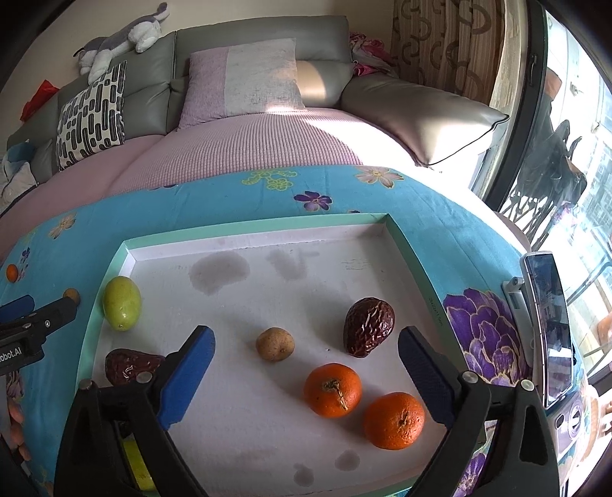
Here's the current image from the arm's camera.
Question: Sweeping a sheet leftward across the whole view, which ends up covered first: the mango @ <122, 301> or the brown fruit @ <370, 318>?
[1] the mango
[2] the brown fruit
Answer: 2

Question: If this photo were mirrored side-to-side, on which side of centre would the mango be: right or left?
[1] left
[2] right
Answer: 2

